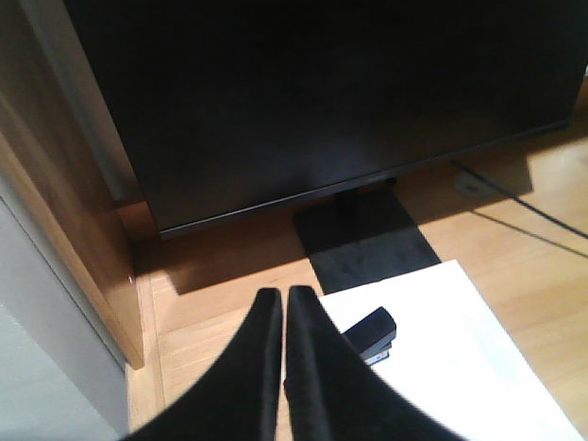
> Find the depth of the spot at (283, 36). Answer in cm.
42.4 cm
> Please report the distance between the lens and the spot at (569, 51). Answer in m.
0.534 m
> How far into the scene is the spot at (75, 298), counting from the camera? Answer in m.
0.552 m
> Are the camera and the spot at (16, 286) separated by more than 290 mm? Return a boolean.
true
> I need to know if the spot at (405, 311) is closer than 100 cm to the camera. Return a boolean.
true
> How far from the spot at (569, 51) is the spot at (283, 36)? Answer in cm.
34.2 cm
